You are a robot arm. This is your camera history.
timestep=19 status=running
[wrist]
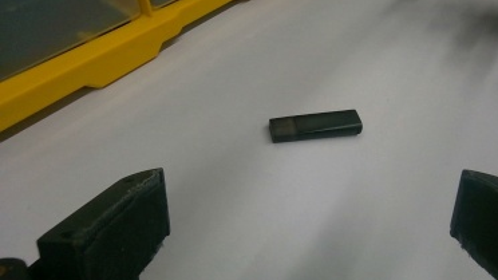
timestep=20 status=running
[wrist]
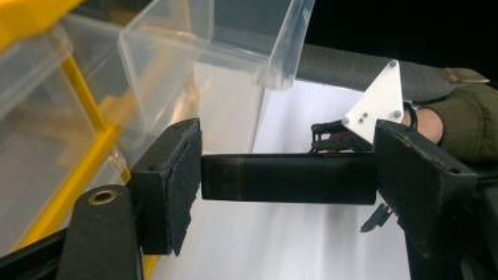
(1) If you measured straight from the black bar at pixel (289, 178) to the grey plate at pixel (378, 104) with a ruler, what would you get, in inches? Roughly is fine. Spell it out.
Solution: Nine inches.
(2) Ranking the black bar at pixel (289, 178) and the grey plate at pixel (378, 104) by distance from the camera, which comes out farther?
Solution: The grey plate.
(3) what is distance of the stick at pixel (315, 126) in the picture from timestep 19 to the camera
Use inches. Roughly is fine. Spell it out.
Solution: Seven inches.
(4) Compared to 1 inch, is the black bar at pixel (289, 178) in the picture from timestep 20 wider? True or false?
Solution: False.
